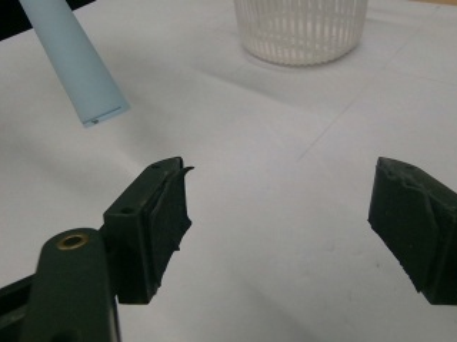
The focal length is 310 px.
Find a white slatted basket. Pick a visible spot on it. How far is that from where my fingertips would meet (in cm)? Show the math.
Where the fingertips would meet: at (278, 188), depth ≈ 11.2 cm
White slatted basket: at (297, 32), depth ≈ 26.4 cm
Ahead = object depth − fingertip depth = 26.4 − 11.2 = 15.2 cm
Right of the fingertips ≈ 2.9 cm
Down from the fingertips ≈ -12.5 cm
Total distance = √(ahead² + right² + down²) = √(15.2² + 2.9² + (-12.5)²) = 19.9 cm
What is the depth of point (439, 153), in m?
0.201
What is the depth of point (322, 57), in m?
0.283
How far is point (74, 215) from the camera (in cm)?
20.6
